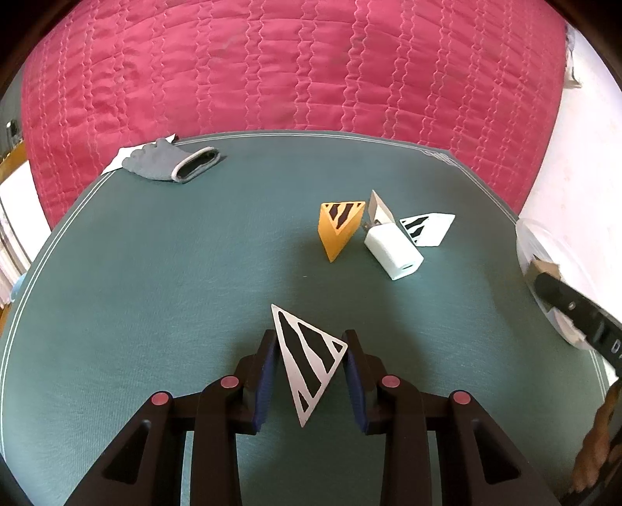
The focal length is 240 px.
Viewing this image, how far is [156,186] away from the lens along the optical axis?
255mm

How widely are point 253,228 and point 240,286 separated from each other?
2.59 inches

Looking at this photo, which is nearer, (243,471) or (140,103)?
(243,471)

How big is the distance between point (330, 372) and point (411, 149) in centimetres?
48.9

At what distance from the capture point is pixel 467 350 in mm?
143

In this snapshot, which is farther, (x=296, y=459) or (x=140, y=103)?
(x=140, y=103)

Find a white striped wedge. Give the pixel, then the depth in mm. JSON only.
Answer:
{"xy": [307, 360], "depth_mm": 93}

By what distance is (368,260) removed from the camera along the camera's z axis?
19.3cm

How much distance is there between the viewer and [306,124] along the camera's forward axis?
1.378 feet

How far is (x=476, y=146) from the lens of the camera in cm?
46.6

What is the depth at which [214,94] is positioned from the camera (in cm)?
33.9

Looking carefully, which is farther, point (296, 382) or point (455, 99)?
point (455, 99)

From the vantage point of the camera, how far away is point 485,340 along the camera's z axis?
14.8cm

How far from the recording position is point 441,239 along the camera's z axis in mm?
206

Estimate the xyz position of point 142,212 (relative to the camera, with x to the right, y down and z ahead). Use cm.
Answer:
(-19.1, -6.8, 21.6)

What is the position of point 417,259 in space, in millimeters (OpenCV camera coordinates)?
(82, -11, 173)

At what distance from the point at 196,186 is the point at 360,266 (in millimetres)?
216

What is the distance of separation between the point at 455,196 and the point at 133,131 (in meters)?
0.623
